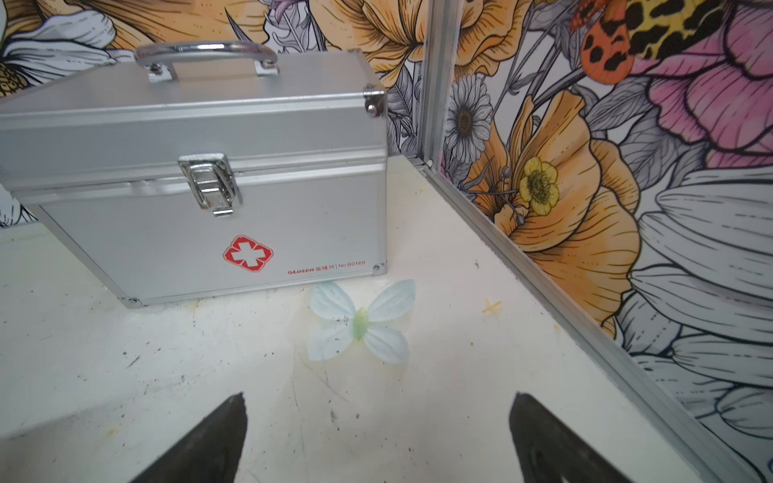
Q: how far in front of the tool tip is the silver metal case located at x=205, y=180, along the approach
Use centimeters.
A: Roughly 12.5 cm
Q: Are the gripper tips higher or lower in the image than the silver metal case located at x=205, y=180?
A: Lower
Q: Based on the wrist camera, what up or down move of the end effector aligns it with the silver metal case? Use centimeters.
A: 4.8 cm up
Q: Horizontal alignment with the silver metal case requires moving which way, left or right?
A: Left
